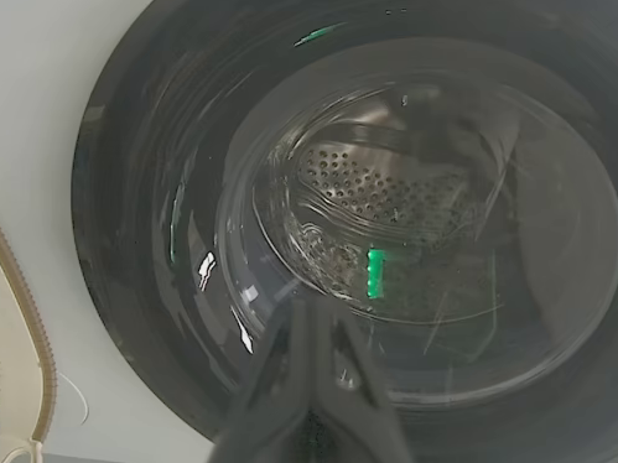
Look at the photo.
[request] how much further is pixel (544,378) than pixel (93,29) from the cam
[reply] 9.8 centimetres
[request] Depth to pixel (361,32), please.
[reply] 35.0 centimetres
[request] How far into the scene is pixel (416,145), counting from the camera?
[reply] 43.4 centimetres
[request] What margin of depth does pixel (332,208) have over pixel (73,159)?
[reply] 7.5 centimetres
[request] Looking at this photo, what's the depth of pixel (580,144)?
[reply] 38.4 centimetres
